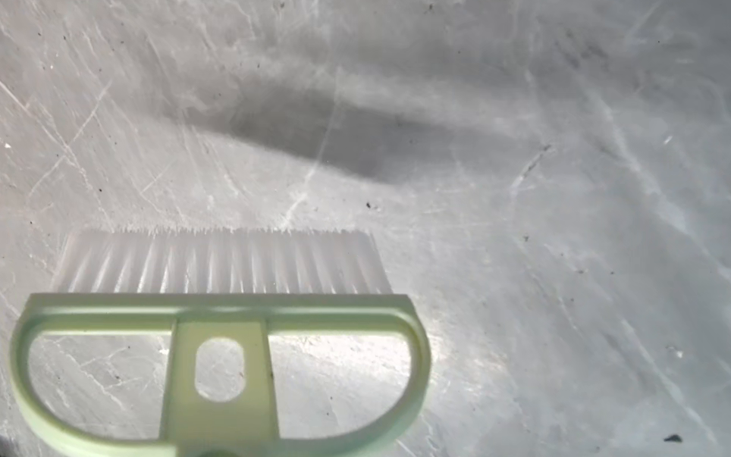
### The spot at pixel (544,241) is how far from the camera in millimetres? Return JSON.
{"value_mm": 208}

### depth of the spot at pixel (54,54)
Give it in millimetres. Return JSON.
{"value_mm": 201}

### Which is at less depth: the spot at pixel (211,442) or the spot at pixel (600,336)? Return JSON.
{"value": "spot at pixel (211,442)"}

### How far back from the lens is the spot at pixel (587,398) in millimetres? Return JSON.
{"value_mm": 223}

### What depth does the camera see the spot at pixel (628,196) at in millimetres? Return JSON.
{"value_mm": 202}

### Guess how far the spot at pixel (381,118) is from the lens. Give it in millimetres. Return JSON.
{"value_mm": 200}

